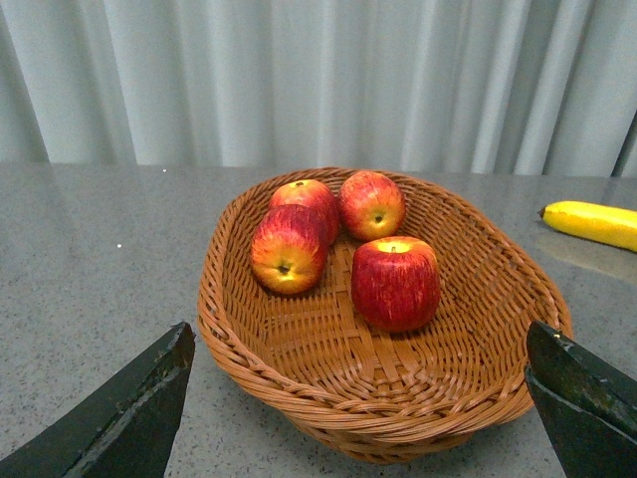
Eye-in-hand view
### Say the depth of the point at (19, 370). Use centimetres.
Approximately 28.0 centimetres.

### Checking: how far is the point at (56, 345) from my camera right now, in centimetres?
Approximately 30.2 centimetres.

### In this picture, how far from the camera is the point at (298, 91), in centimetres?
Approximately 63.7 centimetres.

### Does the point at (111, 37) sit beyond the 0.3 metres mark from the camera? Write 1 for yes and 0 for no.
1

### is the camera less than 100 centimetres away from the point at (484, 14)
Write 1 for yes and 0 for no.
1

